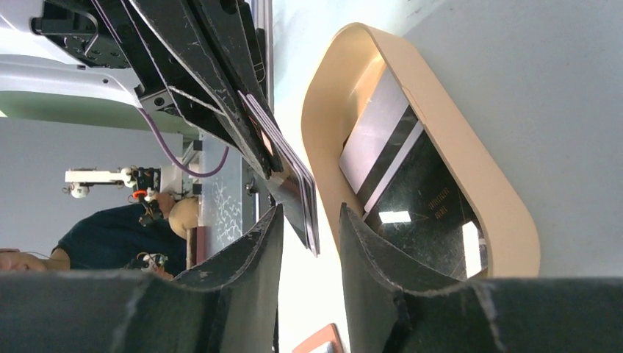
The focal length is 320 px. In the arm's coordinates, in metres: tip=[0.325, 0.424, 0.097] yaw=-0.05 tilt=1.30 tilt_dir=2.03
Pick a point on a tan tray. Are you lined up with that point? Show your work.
Tan tray: at (364, 49)
Going straight down, the gripper lands at: (310, 212)
Error right in the image ≈ -0.035 m, after correcting for the viewing angle (in raw pixels, the point is right of the landing spot)
Error up in the image ≈ 0.114 m
Image right, in the arm's axes = (cos(yaw), sin(yaw)) = (cos(-0.05), sin(-0.05)) = (0.999, -0.050)
Image up, in the arm's axes = (-sin(yaw), cos(yaw)) = (0.050, 0.999)
Move = error right × image right + error up × image up = -0.035 × (0.999, -0.050) + 0.114 × (0.050, 0.999) = (-0.029, 0.116) m
Goal = tip + move = (0.325, 0.424) + (-0.029, 0.116) = (0.296, 0.540) m
Length of the move = √((-0.029)² + 0.116²) = 0.120 m
Lined up (within 0.02 m)? 0.120 ≥ 0.02, so no
